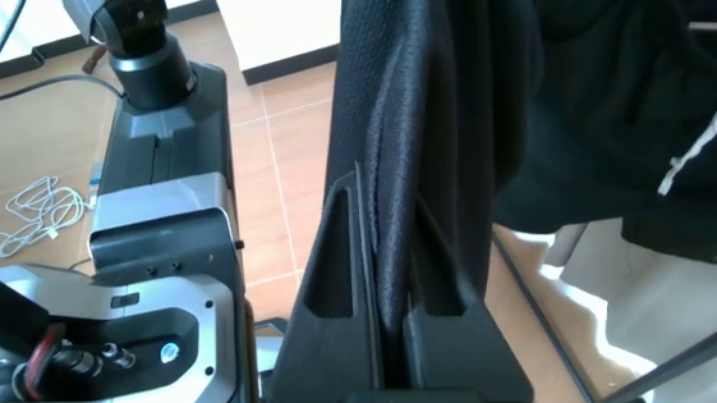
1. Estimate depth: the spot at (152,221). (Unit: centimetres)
41.4 centimetres
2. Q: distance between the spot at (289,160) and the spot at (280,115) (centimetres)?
27.9 centimetres
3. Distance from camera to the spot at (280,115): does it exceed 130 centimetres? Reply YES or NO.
YES
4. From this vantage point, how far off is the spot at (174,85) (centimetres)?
47.6 centimetres
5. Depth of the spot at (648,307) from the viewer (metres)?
0.958 metres
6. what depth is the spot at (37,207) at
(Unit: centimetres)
160.6 centimetres
